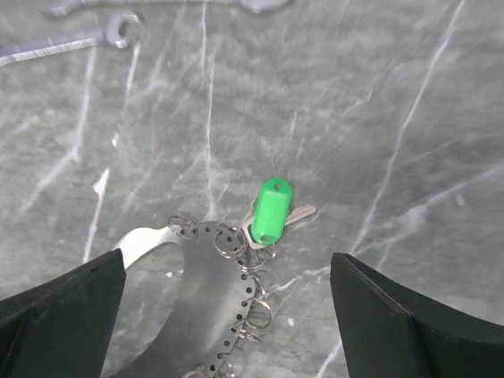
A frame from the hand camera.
Query: Verify: TCP axis passes within 4 centimeters of the green tag at (273,203). (Y/N)
Result: N
Query: how far ahead of the gripper tips is the green tag at (273,203) along its axis
Measure in centimetres.
Result: ~9.9 centimeters
